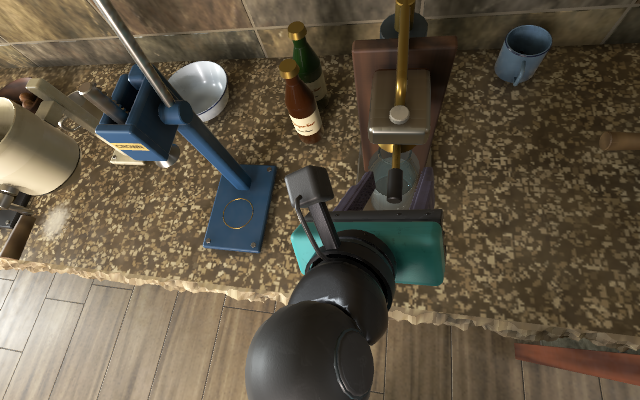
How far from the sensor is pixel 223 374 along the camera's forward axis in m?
1.424

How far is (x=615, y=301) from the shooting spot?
515mm

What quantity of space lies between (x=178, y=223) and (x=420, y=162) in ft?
1.756

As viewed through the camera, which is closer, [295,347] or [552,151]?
[295,347]

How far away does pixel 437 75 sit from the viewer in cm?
39.5

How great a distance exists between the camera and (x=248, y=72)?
85.2 cm

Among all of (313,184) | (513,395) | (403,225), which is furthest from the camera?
(513,395)

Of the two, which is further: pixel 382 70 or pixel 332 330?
pixel 382 70

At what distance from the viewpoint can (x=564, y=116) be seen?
649 millimetres

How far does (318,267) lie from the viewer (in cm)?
22.6

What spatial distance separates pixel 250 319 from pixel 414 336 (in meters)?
0.743

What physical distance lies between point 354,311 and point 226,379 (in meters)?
1.496

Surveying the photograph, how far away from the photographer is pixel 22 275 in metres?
1.811

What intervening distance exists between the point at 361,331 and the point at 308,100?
0.508m

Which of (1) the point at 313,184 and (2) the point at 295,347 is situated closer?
(2) the point at 295,347

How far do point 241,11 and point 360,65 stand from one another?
493 mm

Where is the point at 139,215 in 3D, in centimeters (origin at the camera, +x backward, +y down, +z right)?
(-74.1, 3.6, -42.1)

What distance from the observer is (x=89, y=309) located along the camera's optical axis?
1.658 m

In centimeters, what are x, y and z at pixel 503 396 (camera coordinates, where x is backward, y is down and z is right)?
(-121.8, 75.3, 70.3)

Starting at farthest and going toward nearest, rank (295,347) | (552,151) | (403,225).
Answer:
1. (552,151)
2. (403,225)
3. (295,347)

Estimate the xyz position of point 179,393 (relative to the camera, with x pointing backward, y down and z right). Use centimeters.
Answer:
(-142.7, 86.9, -63.1)

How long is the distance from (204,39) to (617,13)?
915mm

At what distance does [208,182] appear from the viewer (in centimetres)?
74.1
